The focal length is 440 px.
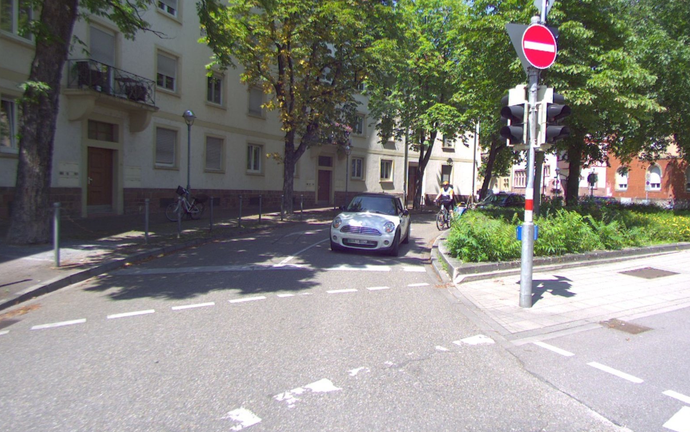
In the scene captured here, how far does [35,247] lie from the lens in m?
8.85

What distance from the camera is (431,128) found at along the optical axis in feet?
94.6

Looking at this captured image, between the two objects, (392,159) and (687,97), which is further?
(392,159)

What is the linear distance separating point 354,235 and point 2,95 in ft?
34.2

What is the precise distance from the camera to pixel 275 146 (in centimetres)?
2536

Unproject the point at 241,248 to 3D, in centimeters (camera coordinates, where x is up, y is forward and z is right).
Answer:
(-74, 1063, -243)

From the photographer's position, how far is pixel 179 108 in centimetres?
1929

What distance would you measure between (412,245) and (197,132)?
12669 millimetres

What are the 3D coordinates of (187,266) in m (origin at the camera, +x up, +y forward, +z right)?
(-0.89, 8.28, -2.87)

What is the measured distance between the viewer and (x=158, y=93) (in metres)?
18.1

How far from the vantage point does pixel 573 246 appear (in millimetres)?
9837

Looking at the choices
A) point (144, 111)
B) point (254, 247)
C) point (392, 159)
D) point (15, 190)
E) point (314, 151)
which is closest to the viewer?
point (15, 190)

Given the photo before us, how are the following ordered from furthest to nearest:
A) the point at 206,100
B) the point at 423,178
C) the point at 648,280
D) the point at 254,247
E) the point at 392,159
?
the point at 423,178 > the point at 392,159 > the point at 206,100 > the point at 254,247 > the point at 648,280

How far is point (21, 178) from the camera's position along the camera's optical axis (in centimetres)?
897

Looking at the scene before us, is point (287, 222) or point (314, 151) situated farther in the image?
point (314, 151)

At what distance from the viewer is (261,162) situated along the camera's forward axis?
2467cm

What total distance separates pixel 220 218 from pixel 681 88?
731 inches

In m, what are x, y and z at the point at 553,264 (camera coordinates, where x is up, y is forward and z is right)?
(-0.95, 8.80, 4.23)

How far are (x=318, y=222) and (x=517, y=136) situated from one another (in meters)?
13.2

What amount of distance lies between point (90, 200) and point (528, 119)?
15.0 m

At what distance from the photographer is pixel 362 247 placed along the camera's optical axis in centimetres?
1008

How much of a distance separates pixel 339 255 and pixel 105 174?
10.9 metres

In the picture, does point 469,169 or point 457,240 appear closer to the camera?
point 457,240
